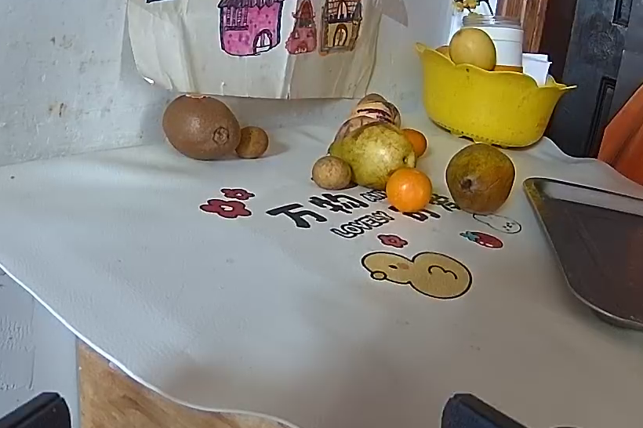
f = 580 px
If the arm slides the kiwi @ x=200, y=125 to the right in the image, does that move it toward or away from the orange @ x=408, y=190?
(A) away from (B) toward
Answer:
(B) toward
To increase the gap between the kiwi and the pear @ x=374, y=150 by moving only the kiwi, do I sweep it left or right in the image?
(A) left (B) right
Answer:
(A) left
